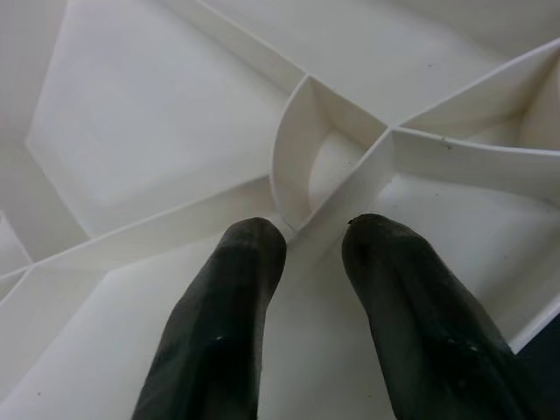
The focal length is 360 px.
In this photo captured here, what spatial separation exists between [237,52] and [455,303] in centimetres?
14.8

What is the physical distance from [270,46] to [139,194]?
9.3 cm

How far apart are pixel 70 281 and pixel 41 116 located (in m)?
0.118

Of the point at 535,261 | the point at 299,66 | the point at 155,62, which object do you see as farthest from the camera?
the point at 155,62

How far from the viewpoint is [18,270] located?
155 mm

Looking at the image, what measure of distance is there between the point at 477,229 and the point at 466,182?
0.015m

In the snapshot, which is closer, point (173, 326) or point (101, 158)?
point (173, 326)

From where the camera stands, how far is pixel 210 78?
177mm

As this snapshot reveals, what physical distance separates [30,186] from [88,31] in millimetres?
102

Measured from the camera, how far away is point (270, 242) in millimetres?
85

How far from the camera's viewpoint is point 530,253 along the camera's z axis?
3.84 inches

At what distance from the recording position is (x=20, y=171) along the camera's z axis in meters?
0.205

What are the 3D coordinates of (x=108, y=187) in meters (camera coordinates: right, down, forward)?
(-0.094, -0.011, 0.190)

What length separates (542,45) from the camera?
9.2 cm

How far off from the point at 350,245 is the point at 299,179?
39 mm

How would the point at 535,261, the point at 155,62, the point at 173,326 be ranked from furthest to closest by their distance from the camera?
the point at 155,62
the point at 535,261
the point at 173,326

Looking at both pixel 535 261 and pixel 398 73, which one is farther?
pixel 398 73

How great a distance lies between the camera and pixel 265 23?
0.545ft

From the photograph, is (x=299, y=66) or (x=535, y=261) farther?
(x=299, y=66)

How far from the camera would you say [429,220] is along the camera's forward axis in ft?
0.366

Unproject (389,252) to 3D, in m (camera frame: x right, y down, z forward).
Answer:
(0.022, 0.009, 0.073)

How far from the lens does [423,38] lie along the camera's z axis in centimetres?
13.7

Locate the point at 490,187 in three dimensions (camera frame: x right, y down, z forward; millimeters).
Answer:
(62, -6, 107)
